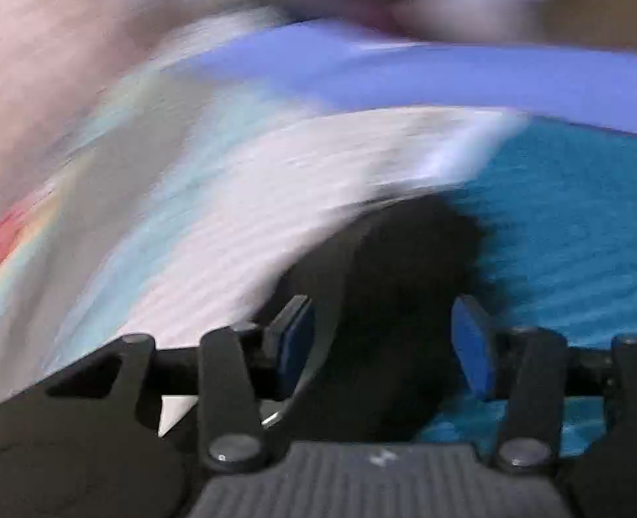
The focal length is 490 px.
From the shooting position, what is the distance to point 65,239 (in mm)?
654

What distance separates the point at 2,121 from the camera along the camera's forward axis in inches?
46.43

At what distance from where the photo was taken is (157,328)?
14.14 inches

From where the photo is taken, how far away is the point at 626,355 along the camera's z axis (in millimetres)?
76

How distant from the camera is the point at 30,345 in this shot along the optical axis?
0.604 metres

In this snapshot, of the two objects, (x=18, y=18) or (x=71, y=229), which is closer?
(x=71, y=229)

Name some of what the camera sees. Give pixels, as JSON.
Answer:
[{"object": "pants", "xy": [404, 268]}]

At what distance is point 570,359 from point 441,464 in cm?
4.3

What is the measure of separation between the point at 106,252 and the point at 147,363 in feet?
1.811

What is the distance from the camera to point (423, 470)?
5.6 cm

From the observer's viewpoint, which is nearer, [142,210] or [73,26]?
[142,210]

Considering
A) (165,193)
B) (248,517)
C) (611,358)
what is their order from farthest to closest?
(165,193) → (611,358) → (248,517)

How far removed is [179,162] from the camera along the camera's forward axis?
59.4cm

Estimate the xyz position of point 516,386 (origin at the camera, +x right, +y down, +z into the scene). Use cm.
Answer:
(3.1, 2.1, 7.3)

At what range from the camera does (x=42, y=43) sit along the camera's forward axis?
1.142 m

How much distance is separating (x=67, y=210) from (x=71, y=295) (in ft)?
0.523

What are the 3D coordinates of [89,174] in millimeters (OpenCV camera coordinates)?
(-357, -119, 692)

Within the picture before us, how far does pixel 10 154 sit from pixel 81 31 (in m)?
0.410
